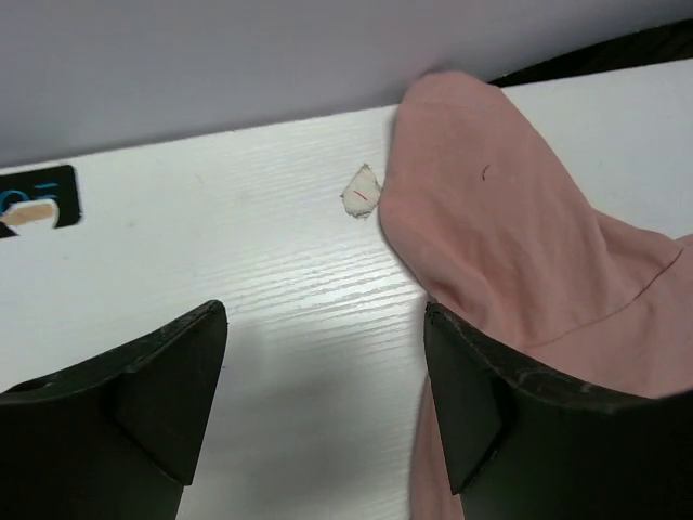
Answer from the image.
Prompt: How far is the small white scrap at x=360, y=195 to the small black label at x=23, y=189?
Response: It's about 0.184 metres.

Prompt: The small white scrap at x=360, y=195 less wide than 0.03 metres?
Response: Yep

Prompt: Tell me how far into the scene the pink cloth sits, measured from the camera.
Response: That's 0.240 metres.

